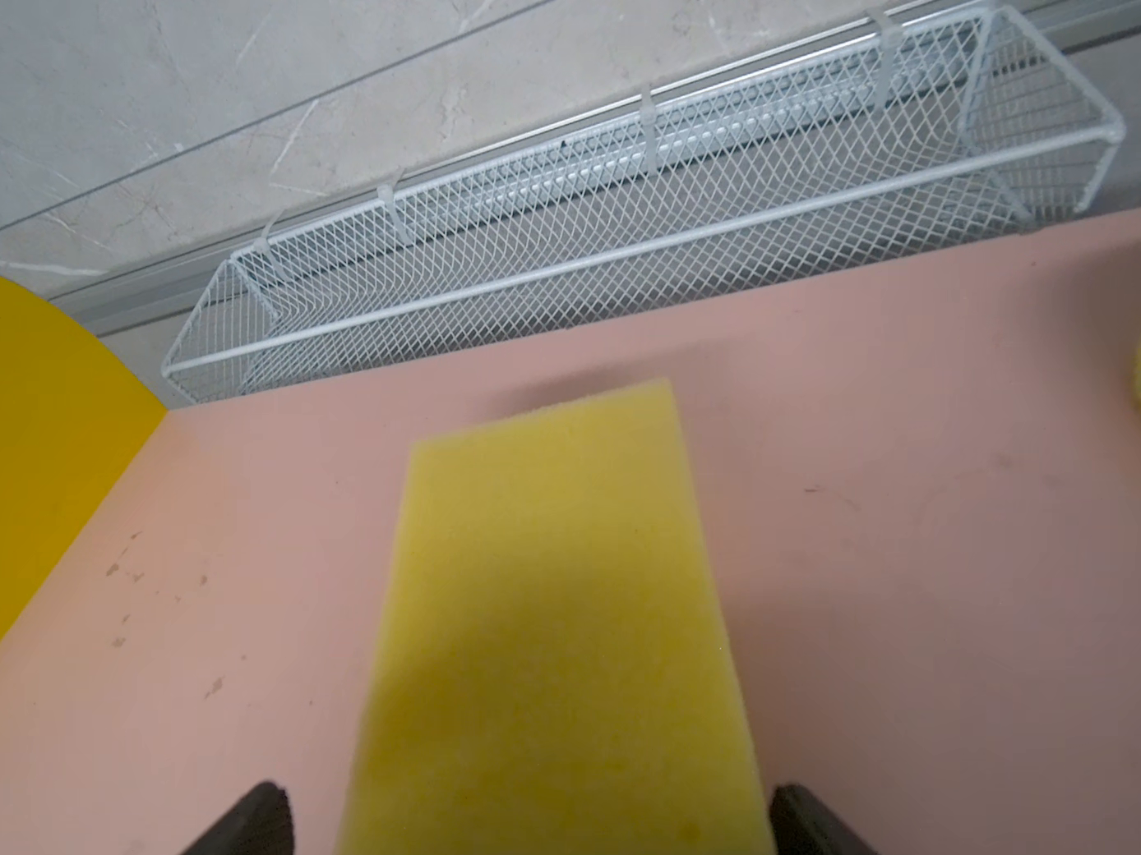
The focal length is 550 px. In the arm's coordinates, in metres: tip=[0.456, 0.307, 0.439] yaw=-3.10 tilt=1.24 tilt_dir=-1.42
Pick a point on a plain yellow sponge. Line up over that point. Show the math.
Plain yellow sponge: at (546, 650)
Going straight down, the gripper lands at: (540, 808)
Gap right in the picture ~ 0.005 m
Gap up in the picture ~ 0.020 m
Picture right, in the arm's axes = (cos(yaw), sin(yaw)) = (cos(-3.10), sin(-3.10)) = (-0.999, -0.042)
Picture up, in the arm's axes = (-sin(yaw), cos(yaw)) = (0.042, -0.999)
Move = gap right * picture right + gap up * picture up = 0.005 * (-0.999, -0.042) + 0.020 * (0.042, -0.999) = (-0.004, -0.020) m
New position = tip + move = (0.456, 0.307) + (-0.004, -0.020) = (0.452, 0.287) m
Distance to move = sqrt((-0.004)**2 + (-0.020)**2) = 0.02040 m
Lined up before moving (within 0.02 m)? 0.02040 >= 0.02, so no
